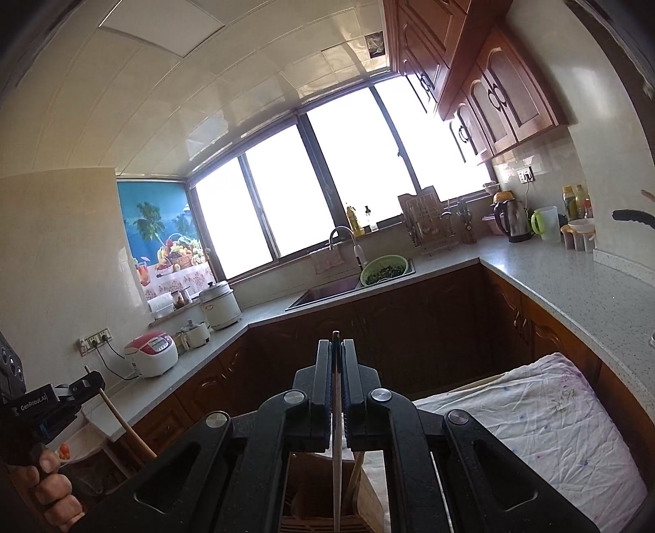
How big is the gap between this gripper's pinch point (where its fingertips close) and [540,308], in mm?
739

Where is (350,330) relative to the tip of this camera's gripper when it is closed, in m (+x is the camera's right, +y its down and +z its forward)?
(0.098, 0.233, 1.252)

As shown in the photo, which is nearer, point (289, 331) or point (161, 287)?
point (289, 331)

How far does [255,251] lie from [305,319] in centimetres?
111.5

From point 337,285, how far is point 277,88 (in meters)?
1.533

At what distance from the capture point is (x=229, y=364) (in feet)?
4.249

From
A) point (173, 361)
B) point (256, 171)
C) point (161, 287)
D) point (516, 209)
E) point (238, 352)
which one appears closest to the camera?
point (516, 209)

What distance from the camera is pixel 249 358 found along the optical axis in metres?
1.468

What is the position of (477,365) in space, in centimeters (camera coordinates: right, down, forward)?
(84.3, 49.1, 123.8)

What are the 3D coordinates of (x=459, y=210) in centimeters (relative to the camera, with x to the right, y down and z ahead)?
(78.7, -44.3, 138.5)

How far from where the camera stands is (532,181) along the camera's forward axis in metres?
1.043

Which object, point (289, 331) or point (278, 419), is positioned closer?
point (278, 419)

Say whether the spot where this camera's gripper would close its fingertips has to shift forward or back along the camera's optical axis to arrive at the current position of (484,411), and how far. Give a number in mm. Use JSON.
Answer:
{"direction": "forward", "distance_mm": 226}

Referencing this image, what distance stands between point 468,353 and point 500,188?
4.186 feet

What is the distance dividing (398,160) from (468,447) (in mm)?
2024

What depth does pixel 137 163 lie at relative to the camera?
141.5 centimetres

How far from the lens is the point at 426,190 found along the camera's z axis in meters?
1.527

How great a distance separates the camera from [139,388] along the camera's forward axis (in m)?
0.923

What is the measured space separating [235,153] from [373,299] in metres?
1.850

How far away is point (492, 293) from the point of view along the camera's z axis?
101.8 cm

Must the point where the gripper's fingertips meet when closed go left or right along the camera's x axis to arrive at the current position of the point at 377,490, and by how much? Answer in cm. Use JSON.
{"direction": "right", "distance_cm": 6.9}

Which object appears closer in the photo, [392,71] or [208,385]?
[208,385]

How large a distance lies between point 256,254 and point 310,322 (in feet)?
3.675

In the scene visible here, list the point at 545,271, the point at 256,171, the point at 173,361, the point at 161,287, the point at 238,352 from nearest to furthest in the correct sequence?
the point at 545,271 → the point at 173,361 → the point at 238,352 → the point at 161,287 → the point at 256,171

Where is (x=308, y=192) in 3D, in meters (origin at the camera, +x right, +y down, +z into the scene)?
(-0.206, -0.741, 2.012)

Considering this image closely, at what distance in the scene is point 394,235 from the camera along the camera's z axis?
1.701 meters

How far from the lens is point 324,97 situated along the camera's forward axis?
1.709m
